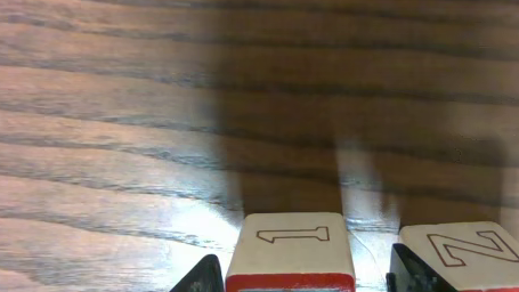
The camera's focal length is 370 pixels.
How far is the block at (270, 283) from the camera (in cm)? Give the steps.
True span ≈ 2.8 cm
Endpoints: (226, 283), (354, 283)
Span in the image = 354 - 226 = 128 px
Distance = focal length · true span / span in the image = 370 · 2.8 / 128 = 8.1 cm
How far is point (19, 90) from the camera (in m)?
0.10
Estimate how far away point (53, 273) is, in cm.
11.8
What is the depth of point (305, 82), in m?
0.10
